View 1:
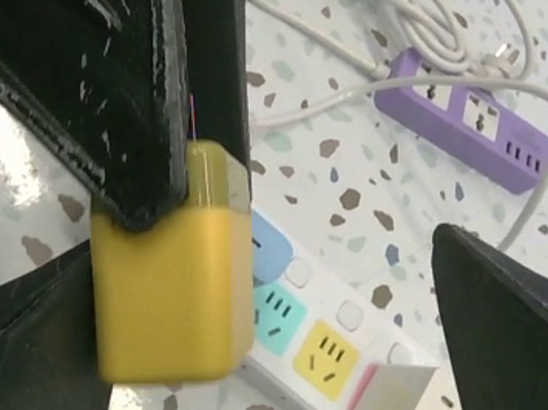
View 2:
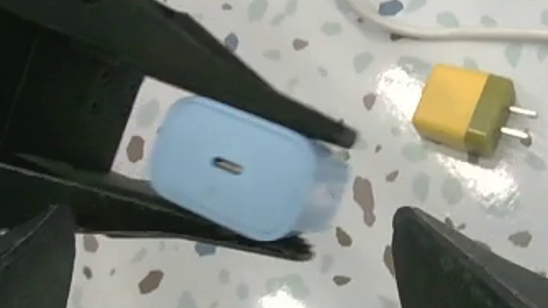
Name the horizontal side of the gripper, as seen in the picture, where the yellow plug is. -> right
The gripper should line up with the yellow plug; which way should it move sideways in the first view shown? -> left
